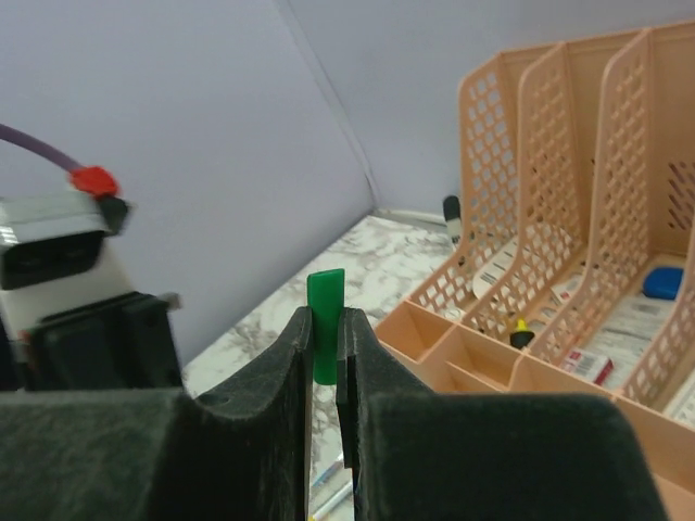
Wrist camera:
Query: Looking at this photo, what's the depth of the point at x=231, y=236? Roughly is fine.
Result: The image puts the point at x=231, y=236 at a depth of 0.78 meters.
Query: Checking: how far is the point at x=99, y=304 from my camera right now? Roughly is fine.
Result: Seen from the camera, the point at x=99, y=304 lies at a depth of 0.22 meters.
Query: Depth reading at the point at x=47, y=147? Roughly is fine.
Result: The depth of the point at x=47, y=147 is 0.21 meters.
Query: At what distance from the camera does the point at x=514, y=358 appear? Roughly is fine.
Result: The point at x=514, y=358 sits 0.40 meters from the camera.
